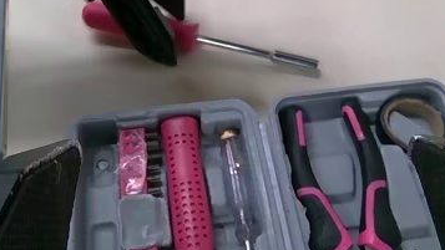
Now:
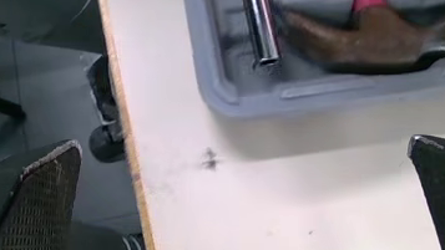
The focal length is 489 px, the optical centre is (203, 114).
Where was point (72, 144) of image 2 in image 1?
on the gripper
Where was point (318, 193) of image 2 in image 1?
out of view
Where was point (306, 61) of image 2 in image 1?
out of view
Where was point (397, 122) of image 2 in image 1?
out of view
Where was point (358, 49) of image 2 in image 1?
out of view
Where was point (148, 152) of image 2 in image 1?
out of view
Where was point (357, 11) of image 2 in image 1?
out of view
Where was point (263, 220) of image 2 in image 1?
out of view
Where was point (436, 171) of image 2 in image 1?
on the gripper
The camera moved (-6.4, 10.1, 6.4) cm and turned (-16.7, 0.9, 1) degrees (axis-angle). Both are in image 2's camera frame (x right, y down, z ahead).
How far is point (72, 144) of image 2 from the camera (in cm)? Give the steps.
Match in image 1: it moves with the camera, so can't triangulate
Estimated depth ≈ 9.9 cm
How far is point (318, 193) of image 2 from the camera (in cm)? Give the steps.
Match in image 1: out of view, so can't triangulate
Estimated depth ≈ 18.2 cm
